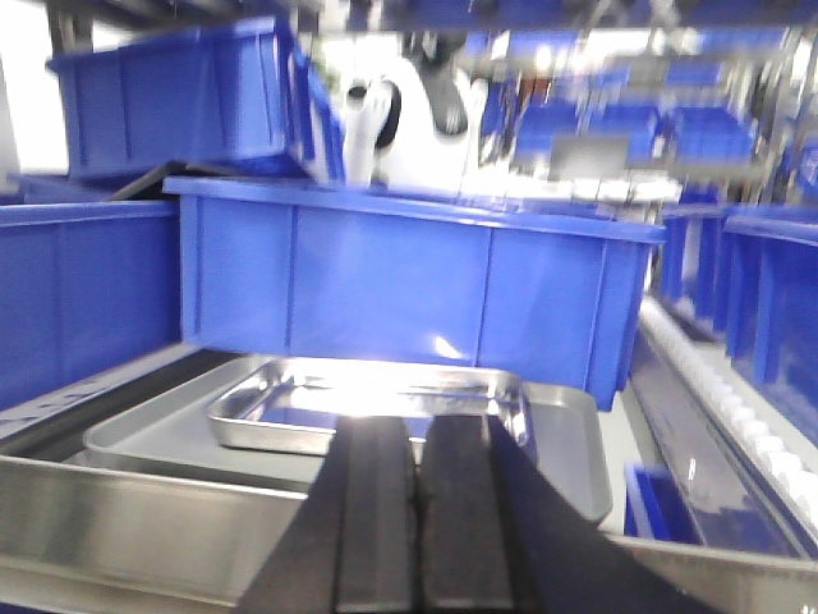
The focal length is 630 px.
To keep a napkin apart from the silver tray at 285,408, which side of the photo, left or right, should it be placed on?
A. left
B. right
B.
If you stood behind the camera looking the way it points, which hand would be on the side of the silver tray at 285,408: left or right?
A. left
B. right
A.
